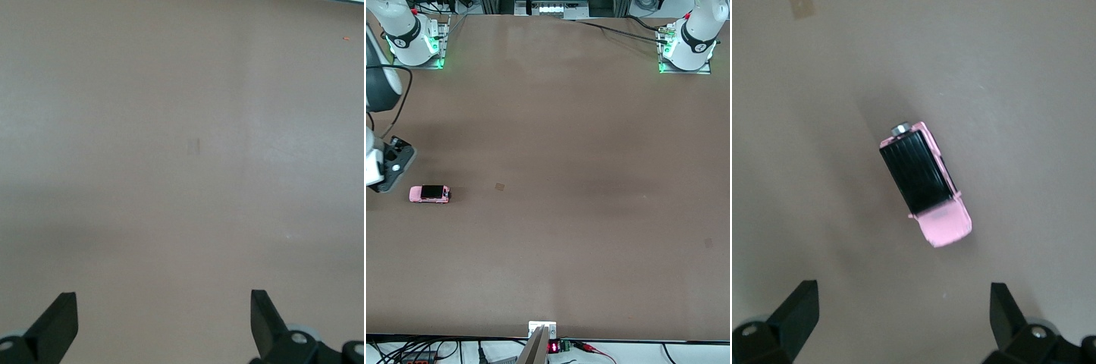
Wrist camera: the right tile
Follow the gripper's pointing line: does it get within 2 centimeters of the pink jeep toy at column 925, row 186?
no
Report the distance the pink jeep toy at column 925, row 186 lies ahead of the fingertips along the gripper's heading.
10.3 centimeters
